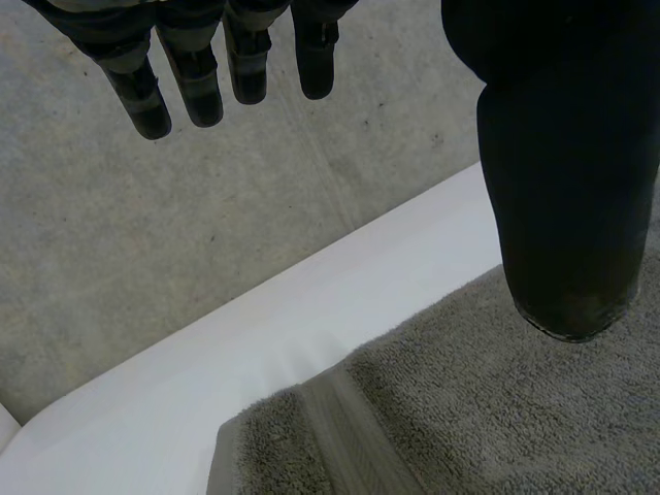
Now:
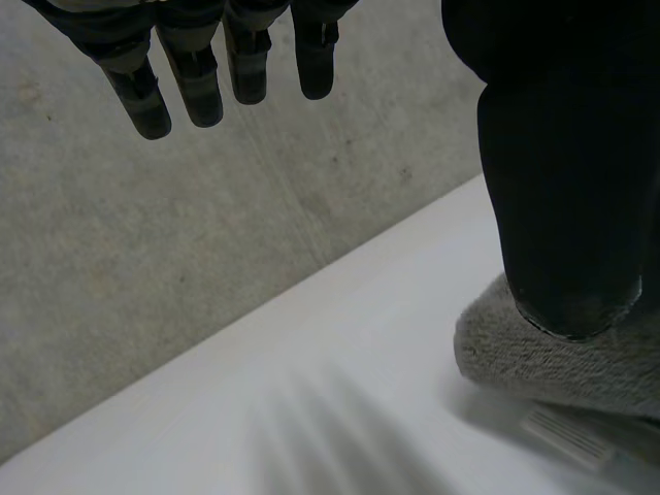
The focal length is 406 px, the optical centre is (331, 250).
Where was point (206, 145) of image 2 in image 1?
[238, 105]
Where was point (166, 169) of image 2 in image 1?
[198, 128]
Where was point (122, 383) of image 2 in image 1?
[154, 337]
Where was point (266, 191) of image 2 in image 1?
[296, 153]
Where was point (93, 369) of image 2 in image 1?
[127, 323]
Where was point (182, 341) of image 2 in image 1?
[211, 300]
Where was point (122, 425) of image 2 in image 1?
[157, 375]
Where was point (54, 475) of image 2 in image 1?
[95, 417]
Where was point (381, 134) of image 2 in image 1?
[413, 97]
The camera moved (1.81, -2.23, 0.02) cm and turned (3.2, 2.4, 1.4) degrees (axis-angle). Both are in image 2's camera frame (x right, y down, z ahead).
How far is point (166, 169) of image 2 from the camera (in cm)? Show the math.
In image 1: (198, 128)
Lens distortion: small
Corrected for the turn = (198, 128) rotated by (-3.2, -2.4, -1.4) degrees = (178, 154)
Disparity in y = 154 - 169 = -15 px
Pixels from centre = 154 - 250 = -96 px
Depth = (focal length * move down - pixels from centre * move ahead) / disparity = (406 * (-2.23) - (-96) * 0.02) / (-15) = (-905.38 - (-1.92)) / (-15) = -903.46 / (-15) = 60.2 cm
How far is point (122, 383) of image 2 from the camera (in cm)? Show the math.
In image 1: (154, 337)
Lens distortion: small
Corrected for the turn = (154, 337) rotated by (-3.2, -2.4, -1.4) degrees = (133, 368)
Disparity in y = 368 - 383 = -15 px
Pixels from centre = 368 - 250 = 118 px
Depth = (focal length * move down - pixels from centre * move ahead) / disparity = (406 * (-2.23) - 118 * 0.02) / (-15) = (-905.38 - 2.36) / (-15) = -907.74 / (-15) = 60.5 cm
